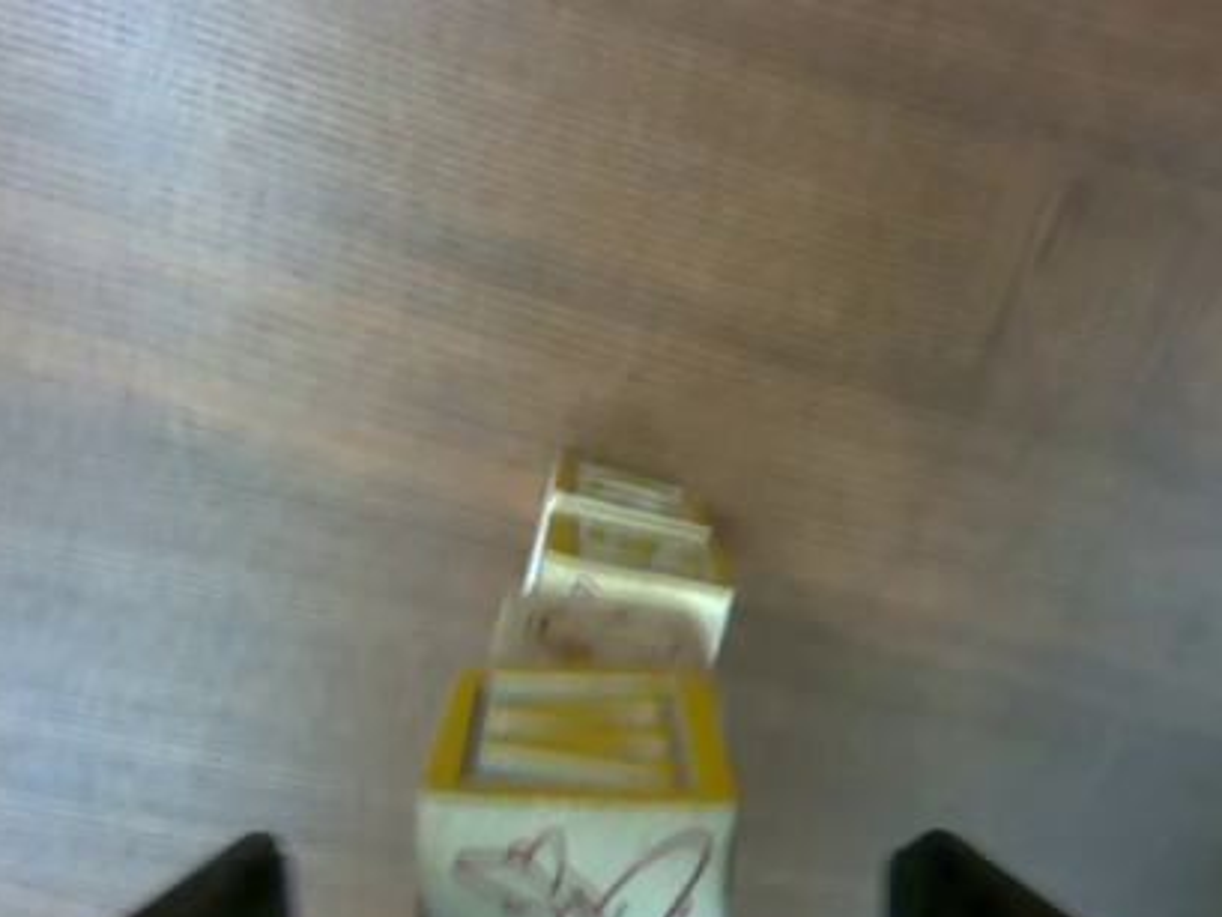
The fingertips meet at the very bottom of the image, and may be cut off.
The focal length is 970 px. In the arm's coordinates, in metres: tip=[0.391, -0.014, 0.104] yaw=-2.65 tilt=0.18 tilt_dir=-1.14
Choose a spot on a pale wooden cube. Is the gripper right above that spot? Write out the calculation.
Pale wooden cube: at (566, 864)
Spot straight below the gripper: (595, 883)
Offset right in the picture ≈ -0.003 m
Offset up in the picture ≈ 0.004 m
Picture right, in the arm's axes = (cos(yaw), sin(yaw)) = (cos(-2.65), sin(-2.65)) = (-0.882, -0.472)
Picture up, in the arm's axes = (-sin(yaw), cos(yaw)) = (0.472, -0.882)
Move = offset right × picture right + offset up × picture up = -0.003 × (-0.882, -0.472) + 0.004 × (0.472, -0.882) = (0.005, -0.002) m
New position = tip + move = (0.391, -0.014) + (0.005, -0.002) = (0.396, -0.016) m
Distance to move = √(0.005² + (-0.002)²) = 0.005 m
Lined up (within 0.02 m)? 0.005 < 0.02, so yes
